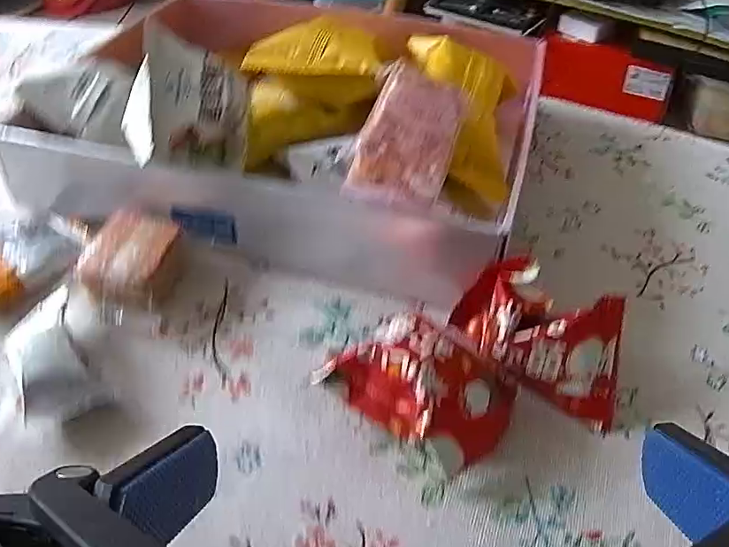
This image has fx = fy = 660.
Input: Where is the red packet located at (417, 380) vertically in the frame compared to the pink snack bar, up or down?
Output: down
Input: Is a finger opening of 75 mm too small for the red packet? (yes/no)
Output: no
